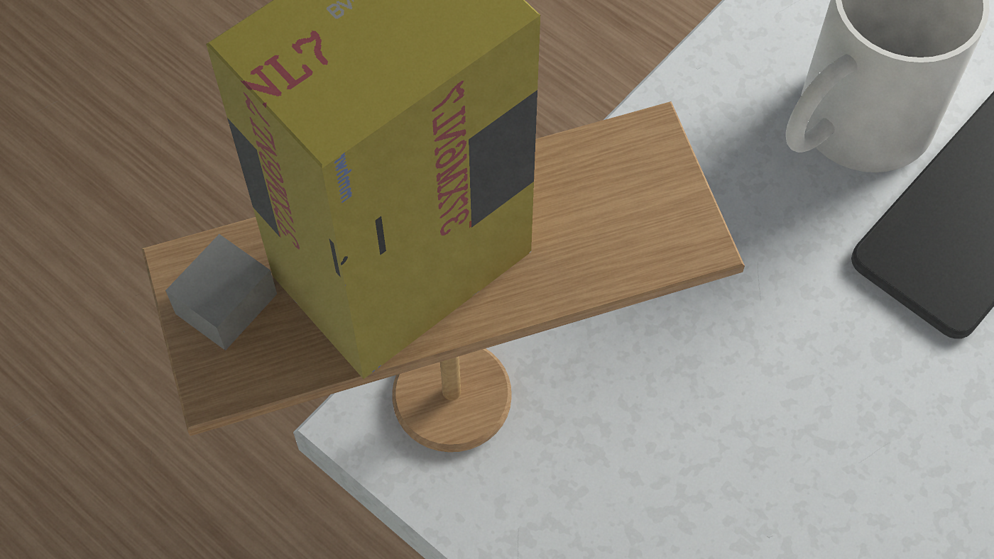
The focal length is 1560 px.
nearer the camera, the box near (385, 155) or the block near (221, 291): The box
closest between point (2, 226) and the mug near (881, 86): The mug near (881, 86)
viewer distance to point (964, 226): 86.0 centimeters
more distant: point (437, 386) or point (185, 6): Point (185, 6)
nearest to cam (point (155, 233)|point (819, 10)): Point (819, 10)
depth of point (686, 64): 91.9 centimeters
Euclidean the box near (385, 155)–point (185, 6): 152.8 centimeters
